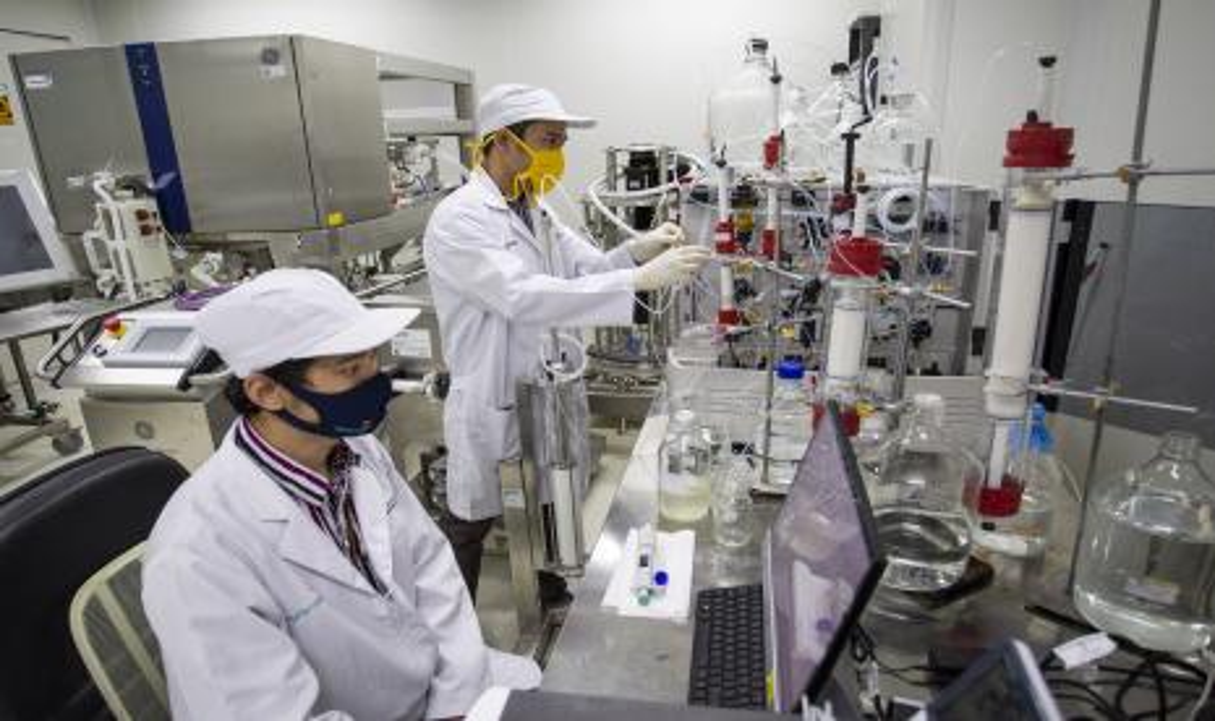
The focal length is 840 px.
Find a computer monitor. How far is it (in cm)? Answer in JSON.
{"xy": [819, 568], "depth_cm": 77.1}
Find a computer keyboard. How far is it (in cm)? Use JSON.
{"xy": [727, 649], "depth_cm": 96.3}
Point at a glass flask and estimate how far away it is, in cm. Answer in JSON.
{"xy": [923, 502], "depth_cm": 112.7}
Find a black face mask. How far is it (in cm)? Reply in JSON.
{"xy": [343, 408], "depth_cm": 108.5}
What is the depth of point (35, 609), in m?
0.911
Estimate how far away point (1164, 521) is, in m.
0.962
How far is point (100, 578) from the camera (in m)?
0.967
